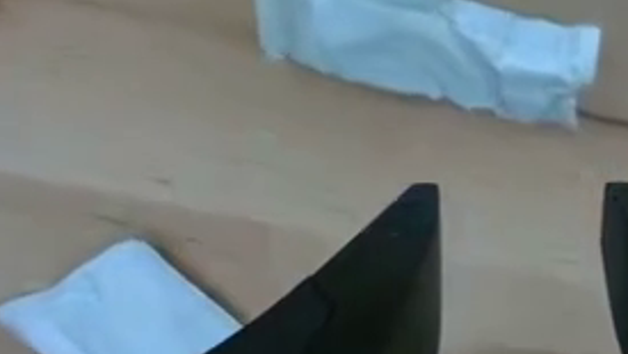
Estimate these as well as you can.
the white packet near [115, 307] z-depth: 19 cm
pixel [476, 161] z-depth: 13 cm
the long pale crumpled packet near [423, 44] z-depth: 12 cm
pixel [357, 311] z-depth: 7 cm
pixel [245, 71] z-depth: 13 cm
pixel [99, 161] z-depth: 16 cm
